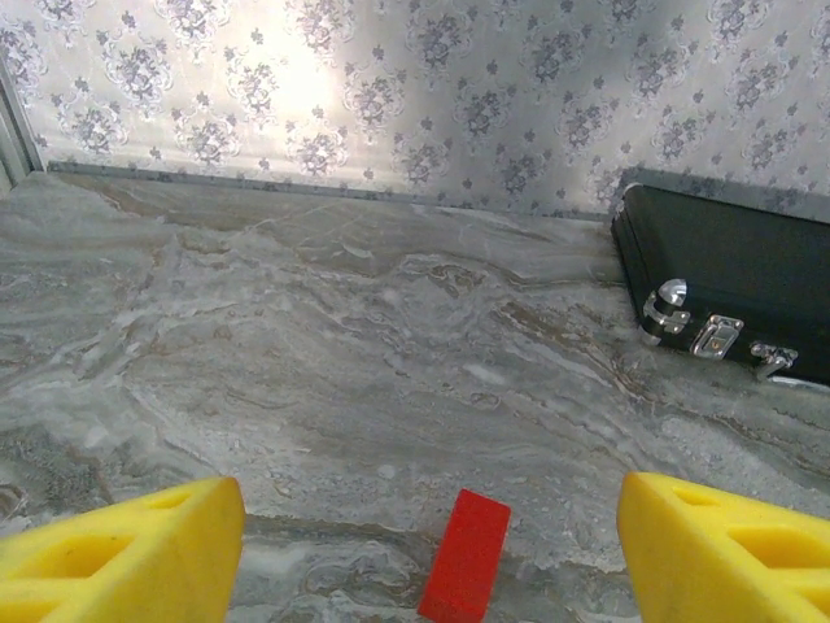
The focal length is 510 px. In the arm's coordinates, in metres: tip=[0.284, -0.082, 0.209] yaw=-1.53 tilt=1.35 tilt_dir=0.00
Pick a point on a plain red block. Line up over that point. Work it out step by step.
Plain red block: pixel (464, 556)
Where the gripper would land: below the image
Offset right in the image: about 0.046 m
Offset up in the image: about 0.071 m
Image right, in the arm's axes = (cos(yaw), sin(yaw)) = (cos(-1.53), sin(-1.53)) = (0.041, -0.999)
Image up, in the arm's axes = (-sin(yaw), cos(yaw)) = (0.999, 0.041)
Move = offset right * image right + offset up * image up = 0.046 * (0.041, -0.999) + 0.071 * (0.999, 0.041) = (0.073, -0.043) m
Target = tip + move = (0.284, -0.082) + (0.073, -0.043) = (0.357, -0.125) m
Length of the move = sqrt(0.073^2 + (-0.043)^2) = 0.085 m
Lined up to begin with (within 0.02 m)? 0.085 >= 0.02, so no
